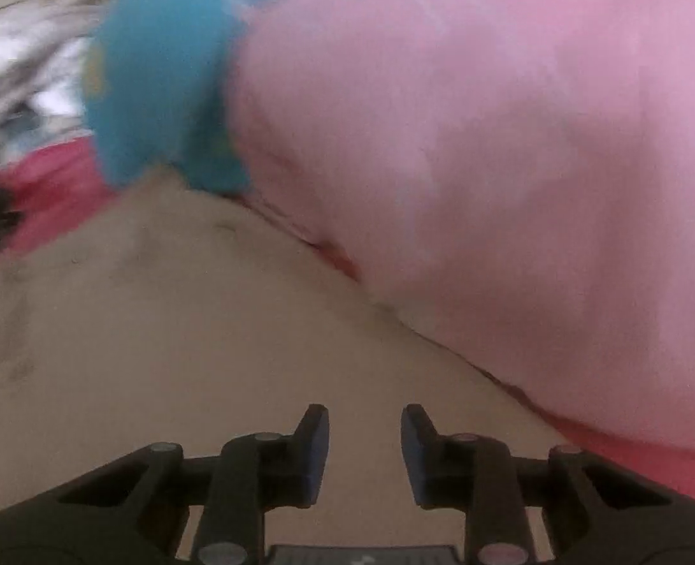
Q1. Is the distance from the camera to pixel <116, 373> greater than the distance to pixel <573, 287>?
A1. Yes.

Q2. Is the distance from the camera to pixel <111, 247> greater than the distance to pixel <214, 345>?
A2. Yes.

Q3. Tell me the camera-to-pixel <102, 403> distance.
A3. About 20.8 cm.

